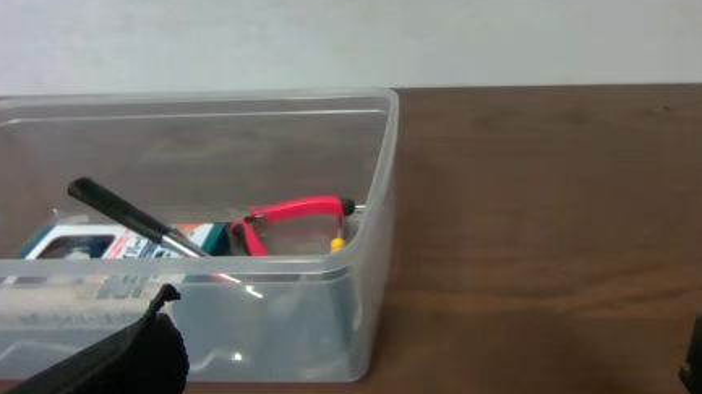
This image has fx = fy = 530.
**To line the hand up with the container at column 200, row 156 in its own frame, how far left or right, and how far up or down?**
Left by 7.2 in, down by 3.7 in.

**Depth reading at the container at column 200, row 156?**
16.1 in.

